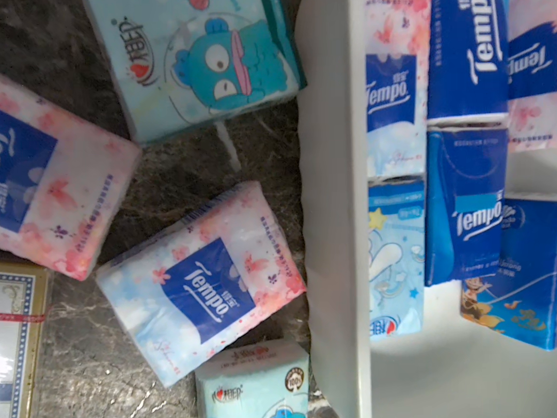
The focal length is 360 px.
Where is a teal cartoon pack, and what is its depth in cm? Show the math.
Pixel: (191, 28)
Edge pixels: (110, 64), (283, 12)
Size in pixels = sqrt((283 - 110)**2 + (64 - 12)**2) = 181 px
Real size ~ 6.9 cm
Depth = focal length * real size / size in pixels = 360 * 6.9 / 181 = 13.7 cm
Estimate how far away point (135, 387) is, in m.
0.173
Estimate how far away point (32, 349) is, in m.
0.138
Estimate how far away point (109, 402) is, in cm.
16.9
